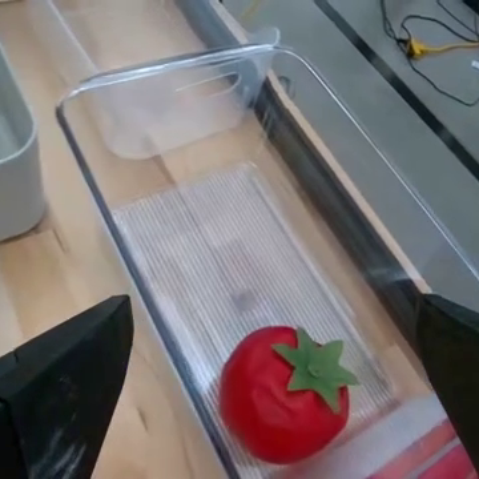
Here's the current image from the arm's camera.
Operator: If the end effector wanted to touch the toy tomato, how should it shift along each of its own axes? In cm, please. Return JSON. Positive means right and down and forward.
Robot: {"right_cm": 1.5, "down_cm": 8.0, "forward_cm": 7.6}
